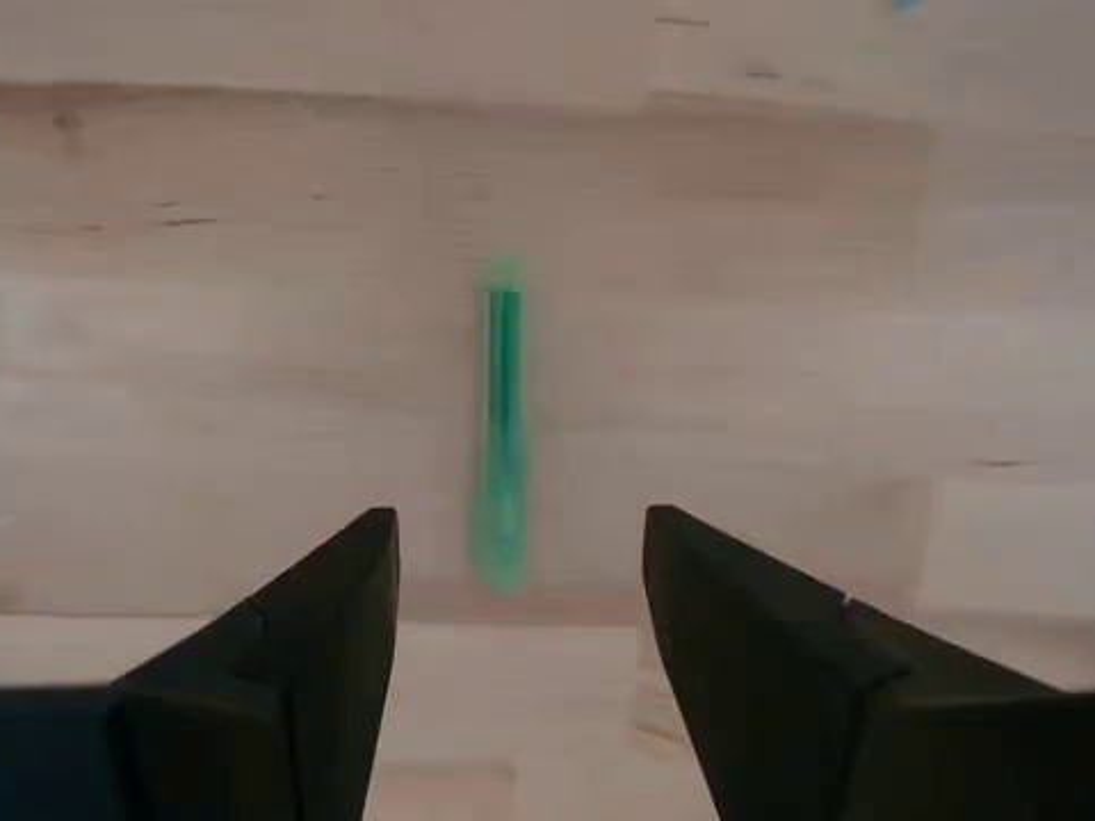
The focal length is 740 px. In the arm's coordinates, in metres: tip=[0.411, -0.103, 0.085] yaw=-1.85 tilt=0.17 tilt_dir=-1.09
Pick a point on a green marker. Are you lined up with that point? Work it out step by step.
Green marker: pixel (500, 434)
Where the gripper would land: (458, 411)
Error right in the image ≈ 0.011 m
Error up in the image ≈ -0.006 m
Image right, in the arm's axes = (cos(yaw), sin(yaw)) = (cos(-1.85), sin(-1.85)) = (-0.276, -0.961)
Image up, in the arm's axes = (-sin(yaw), cos(yaw)) = (0.961, -0.276)
Move = error right × image right + error up × image up = 0.011 × (-0.276, -0.961) + (-0.006) × (0.961, -0.276) = (-0.009, -0.009) m
Goal = tip + move = (0.411, -0.103) + (-0.009, -0.009) = (0.402, -0.112) m
Length of the move = √((-0.009)² + (-0.009)²) = 0.013 m
Lined up (within 0.02 m)? 0.013 < 0.02, so yes
